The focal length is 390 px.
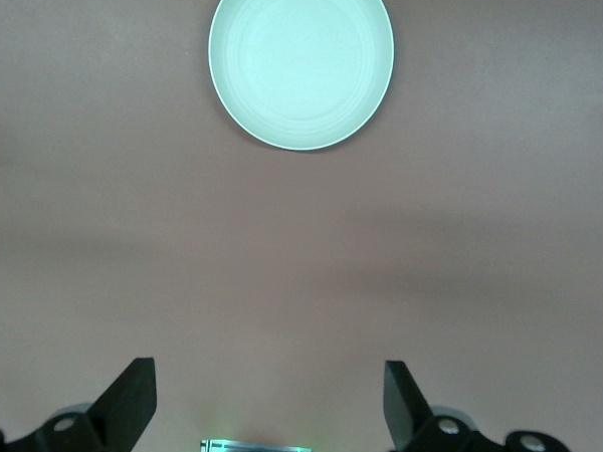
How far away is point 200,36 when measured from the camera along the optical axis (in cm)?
48.5

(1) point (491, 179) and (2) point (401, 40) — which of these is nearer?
(2) point (401, 40)

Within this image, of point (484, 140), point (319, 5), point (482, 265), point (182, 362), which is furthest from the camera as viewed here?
point (182, 362)

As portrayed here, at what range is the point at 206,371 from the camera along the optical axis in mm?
625

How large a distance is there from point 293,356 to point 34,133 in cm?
49.1

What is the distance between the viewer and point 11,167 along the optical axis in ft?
1.729

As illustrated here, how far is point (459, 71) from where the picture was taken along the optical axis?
502 millimetres

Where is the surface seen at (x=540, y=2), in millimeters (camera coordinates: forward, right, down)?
(481, 296, -277)

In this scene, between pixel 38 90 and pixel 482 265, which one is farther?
pixel 482 265

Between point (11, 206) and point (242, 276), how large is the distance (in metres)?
0.341

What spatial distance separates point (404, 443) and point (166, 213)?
0.493 metres

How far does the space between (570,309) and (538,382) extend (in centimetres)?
13.6

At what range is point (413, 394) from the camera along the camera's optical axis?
12.1 cm

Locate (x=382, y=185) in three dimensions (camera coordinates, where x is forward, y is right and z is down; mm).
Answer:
(542, 112, -57)

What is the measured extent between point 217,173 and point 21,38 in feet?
0.956

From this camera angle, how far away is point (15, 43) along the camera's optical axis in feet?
1.587

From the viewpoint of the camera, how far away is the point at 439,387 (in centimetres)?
63.9

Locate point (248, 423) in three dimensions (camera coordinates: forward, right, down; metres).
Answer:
(0.657, -0.090, 0.337)

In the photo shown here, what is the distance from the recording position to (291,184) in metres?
0.540

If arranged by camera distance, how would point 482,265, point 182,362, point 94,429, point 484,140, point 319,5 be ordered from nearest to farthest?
point 94,429 < point 319,5 < point 484,140 < point 482,265 < point 182,362

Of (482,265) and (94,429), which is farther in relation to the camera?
(482,265)

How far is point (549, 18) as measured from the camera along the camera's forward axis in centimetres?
48.6

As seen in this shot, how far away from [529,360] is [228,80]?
0.624m
